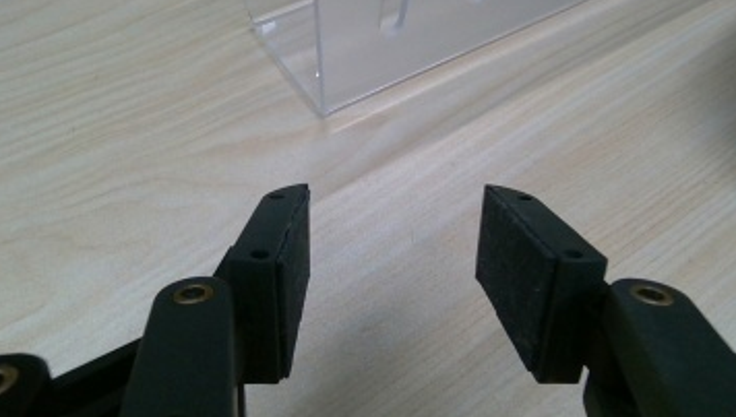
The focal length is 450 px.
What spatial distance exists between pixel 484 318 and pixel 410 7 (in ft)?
0.355

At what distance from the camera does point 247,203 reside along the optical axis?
0.511ft

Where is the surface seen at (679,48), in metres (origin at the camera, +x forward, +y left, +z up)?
(0.207, -0.143, 0.073)

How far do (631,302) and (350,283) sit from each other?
86 millimetres

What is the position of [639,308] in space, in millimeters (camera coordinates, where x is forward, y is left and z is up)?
(68, -42, -15)

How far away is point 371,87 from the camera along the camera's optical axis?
0.180 m

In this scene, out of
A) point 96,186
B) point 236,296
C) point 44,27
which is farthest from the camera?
point 44,27

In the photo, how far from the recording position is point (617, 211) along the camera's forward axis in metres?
0.160

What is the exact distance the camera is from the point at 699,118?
0.608ft

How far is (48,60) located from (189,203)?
0.102 meters

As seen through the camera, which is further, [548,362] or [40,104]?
[40,104]

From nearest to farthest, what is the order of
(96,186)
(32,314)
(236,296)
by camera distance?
1. (236,296)
2. (32,314)
3. (96,186)

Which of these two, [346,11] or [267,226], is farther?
[346,11]

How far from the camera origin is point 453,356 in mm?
131

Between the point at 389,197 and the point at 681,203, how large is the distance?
0.106m

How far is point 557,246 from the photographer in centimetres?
7.9

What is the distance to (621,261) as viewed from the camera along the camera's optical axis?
0.149 meters

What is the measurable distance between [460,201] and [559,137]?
0.053 metres

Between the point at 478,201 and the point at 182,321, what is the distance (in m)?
0.117

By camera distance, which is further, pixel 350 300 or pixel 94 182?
pixel 94 182

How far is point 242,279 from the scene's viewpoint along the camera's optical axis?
7.6 cm

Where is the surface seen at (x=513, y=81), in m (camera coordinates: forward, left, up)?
(0.192, -0.062, 0.054)

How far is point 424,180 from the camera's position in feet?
0.537
